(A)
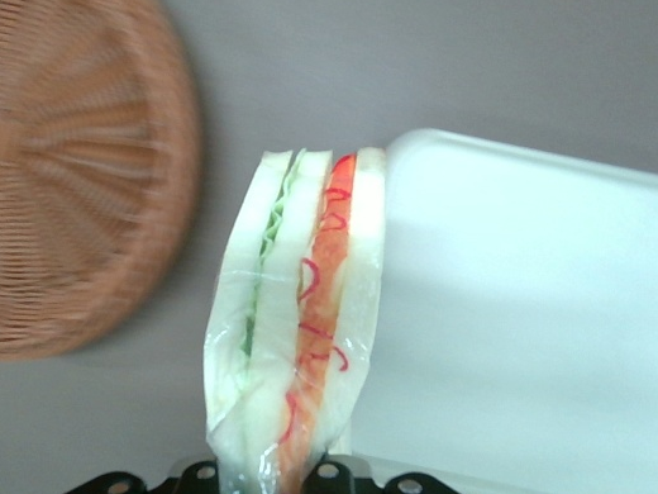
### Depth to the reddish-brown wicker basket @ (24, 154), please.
approx. 34.5cm

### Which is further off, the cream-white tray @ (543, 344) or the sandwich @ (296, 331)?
the cream-white tray

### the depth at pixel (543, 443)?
approx. 36.3cm

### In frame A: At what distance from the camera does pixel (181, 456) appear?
approx. 38.5cm

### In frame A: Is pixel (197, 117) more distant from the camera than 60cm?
no

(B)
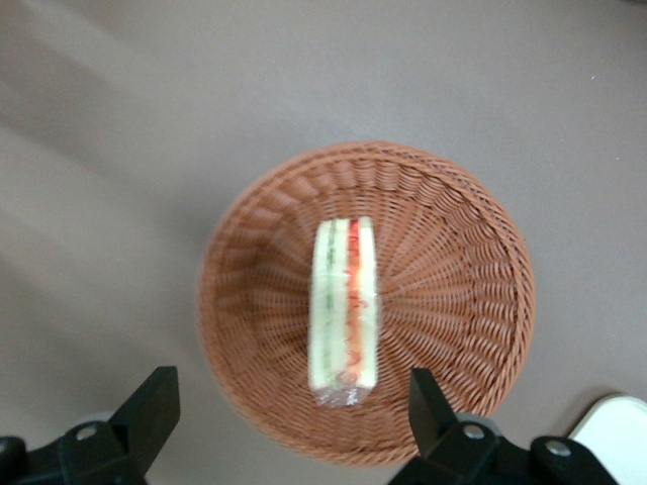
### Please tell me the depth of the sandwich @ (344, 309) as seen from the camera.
approx. 29.7cm

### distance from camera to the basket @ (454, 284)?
approx. 37.3cm

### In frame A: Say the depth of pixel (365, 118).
approx. 34.2cm

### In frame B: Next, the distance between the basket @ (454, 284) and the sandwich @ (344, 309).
approx. 13.3cm

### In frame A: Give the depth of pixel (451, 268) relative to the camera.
approx. 35.1cm

